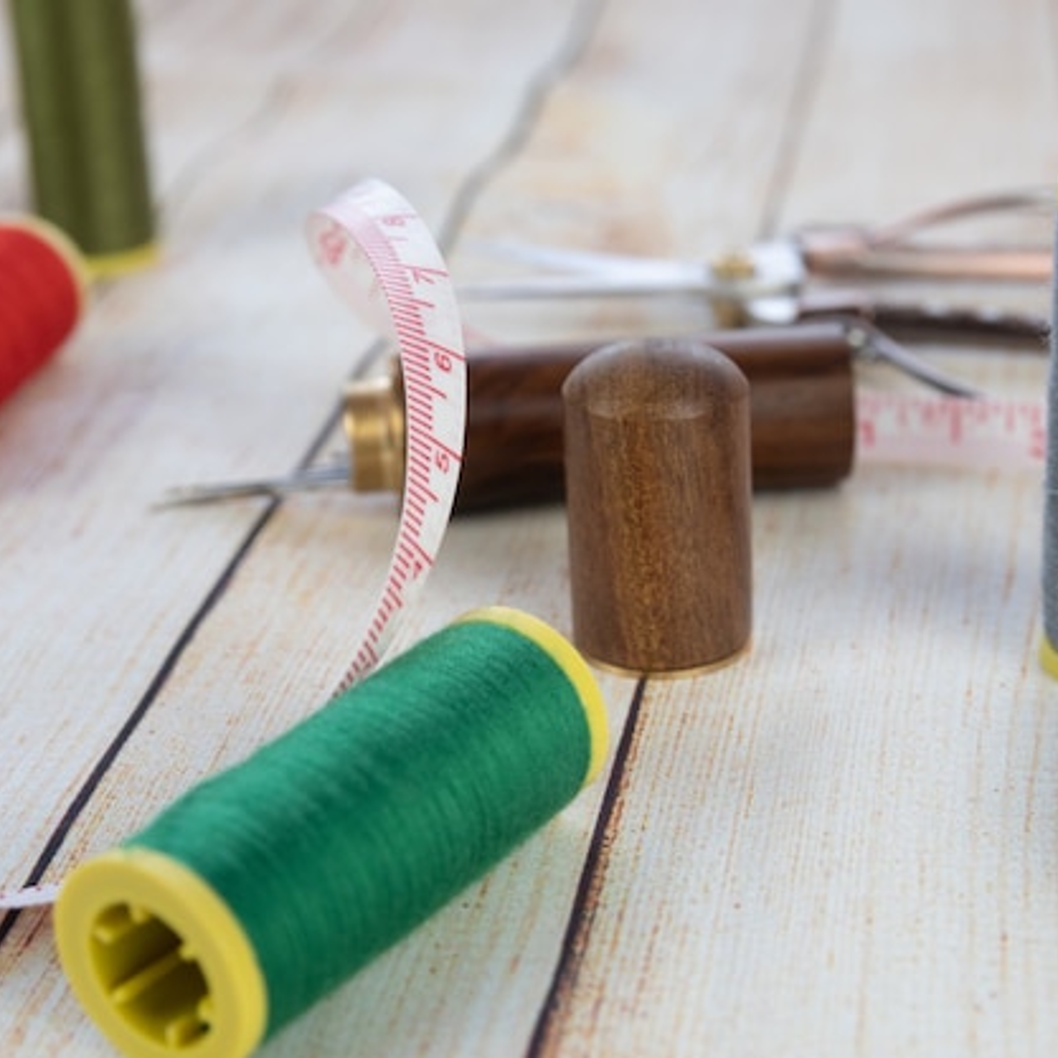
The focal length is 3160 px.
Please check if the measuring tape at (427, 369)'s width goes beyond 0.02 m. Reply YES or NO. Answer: NO.
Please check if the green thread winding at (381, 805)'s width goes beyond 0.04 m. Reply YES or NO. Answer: NO.
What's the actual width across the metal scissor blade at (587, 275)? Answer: 0.006 m.
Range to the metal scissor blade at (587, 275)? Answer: 0.421 m.
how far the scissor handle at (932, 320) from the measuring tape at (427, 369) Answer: 0.098 m.
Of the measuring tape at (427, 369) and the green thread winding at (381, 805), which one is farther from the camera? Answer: The measuring tape.
